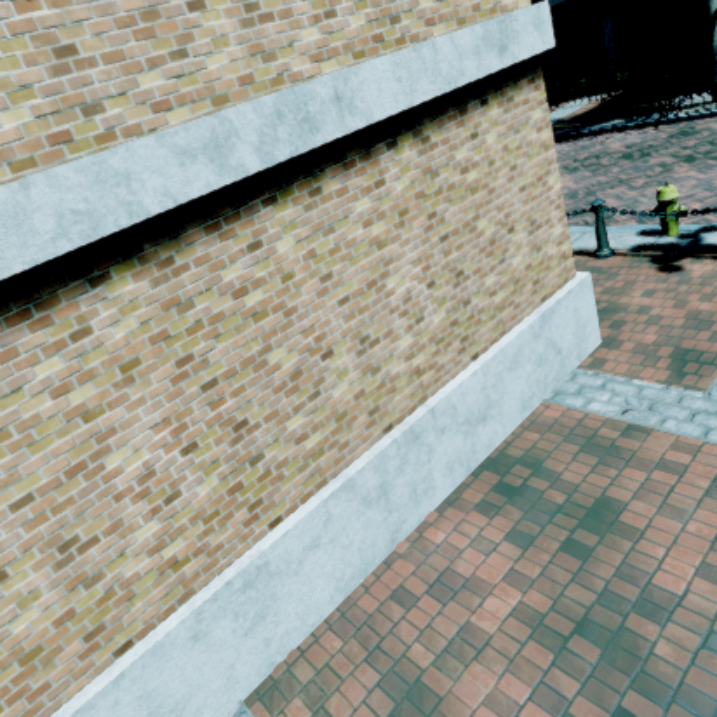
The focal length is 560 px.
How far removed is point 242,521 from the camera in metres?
3.79

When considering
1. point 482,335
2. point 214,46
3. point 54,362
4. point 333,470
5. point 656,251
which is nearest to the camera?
point 54,362

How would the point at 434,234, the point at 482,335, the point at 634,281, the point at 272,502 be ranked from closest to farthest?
the point at 272,502 < the point at 434,234 < the point at 482,335 < the point at 634,281

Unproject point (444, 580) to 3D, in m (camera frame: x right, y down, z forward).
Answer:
(0.63, 1.63, 4.26)

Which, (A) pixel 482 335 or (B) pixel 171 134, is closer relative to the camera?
(B) pixel 171 134

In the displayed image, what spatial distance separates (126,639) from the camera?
134 inches

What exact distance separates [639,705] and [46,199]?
407cm

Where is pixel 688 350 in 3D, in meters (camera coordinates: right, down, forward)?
(3.33, -0.10, 5.77)

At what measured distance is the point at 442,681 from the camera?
362cm

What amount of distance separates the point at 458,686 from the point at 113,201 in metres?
3.47

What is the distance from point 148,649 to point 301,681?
110 centimetres

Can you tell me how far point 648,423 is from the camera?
4995 mm

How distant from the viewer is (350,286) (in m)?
4.04

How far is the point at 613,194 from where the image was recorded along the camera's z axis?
11.0 metres

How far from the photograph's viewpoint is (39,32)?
8.33 ft

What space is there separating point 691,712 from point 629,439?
2235mm

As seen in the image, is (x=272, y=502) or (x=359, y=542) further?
(x=359, y=542)

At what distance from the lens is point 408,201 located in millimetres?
4261

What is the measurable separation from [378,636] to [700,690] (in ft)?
6.25

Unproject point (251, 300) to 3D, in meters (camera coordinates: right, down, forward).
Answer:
(-0.69, -0.38, 3.54)

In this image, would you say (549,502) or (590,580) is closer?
(590,580)

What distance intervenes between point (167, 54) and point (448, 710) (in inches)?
162

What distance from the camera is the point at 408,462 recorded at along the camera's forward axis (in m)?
4.59
